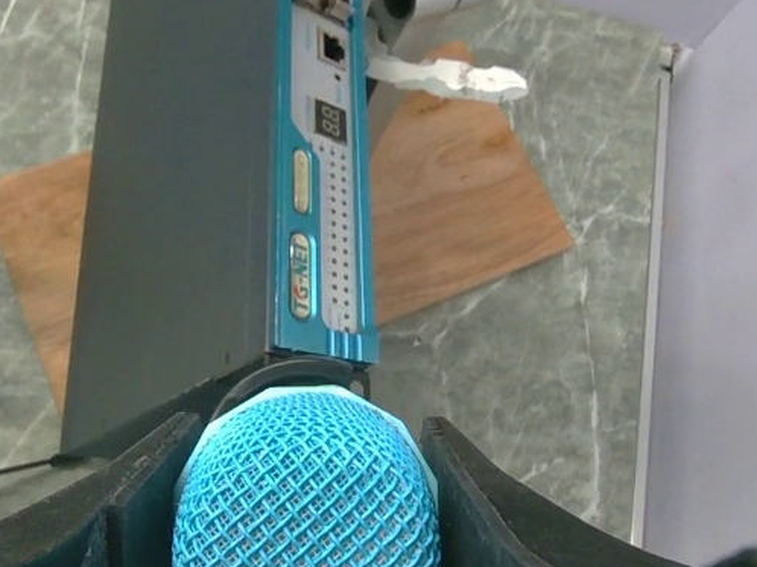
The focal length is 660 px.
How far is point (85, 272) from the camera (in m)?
0.463
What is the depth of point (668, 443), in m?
0.564
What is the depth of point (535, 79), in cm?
62.8
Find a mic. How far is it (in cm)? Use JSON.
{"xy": [307, 531], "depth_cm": 10.1}
